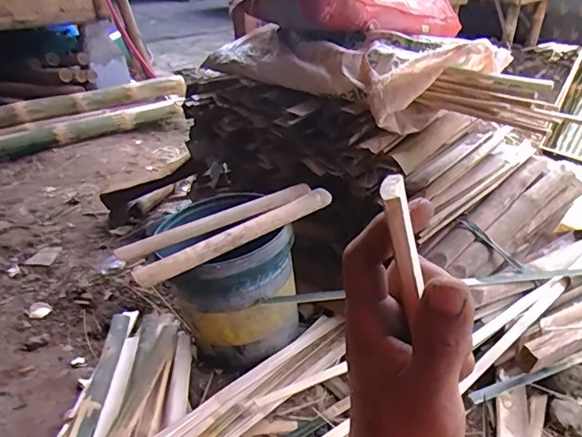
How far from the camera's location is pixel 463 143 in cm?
138.4

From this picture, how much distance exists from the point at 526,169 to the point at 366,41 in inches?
23.86

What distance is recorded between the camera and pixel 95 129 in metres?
2.487

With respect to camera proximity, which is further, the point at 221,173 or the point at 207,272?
the point at 221,173

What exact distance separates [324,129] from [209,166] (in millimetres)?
516

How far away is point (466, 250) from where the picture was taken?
3.883 feet

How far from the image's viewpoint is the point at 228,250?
945 millimetres

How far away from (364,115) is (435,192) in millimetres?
266

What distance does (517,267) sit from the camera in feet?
3.936

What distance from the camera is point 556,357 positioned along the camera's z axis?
0.976 metres

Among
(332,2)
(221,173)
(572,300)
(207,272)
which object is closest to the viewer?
(207,272)

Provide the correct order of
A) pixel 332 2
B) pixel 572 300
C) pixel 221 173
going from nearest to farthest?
pixel 572 300 < pixel 332 2 < pixel 221 173

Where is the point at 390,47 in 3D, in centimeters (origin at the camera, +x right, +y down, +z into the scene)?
(26.9, -46.3, 130.0)

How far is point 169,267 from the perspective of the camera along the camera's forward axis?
2.895 feet

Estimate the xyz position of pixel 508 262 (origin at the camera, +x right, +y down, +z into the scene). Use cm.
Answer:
(55.5, 11.2, 121.0)

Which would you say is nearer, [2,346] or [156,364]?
[156,364]

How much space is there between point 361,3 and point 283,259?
2.592 ft

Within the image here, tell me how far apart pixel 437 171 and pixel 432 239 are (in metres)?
0.194

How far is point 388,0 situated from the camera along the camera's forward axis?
1.452 metres

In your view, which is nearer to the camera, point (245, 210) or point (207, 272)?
point (207, 272)

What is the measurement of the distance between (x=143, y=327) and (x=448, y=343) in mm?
1053

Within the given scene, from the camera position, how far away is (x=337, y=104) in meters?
1.274

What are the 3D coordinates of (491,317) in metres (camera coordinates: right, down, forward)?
(0.465, 0.229, 1.100)
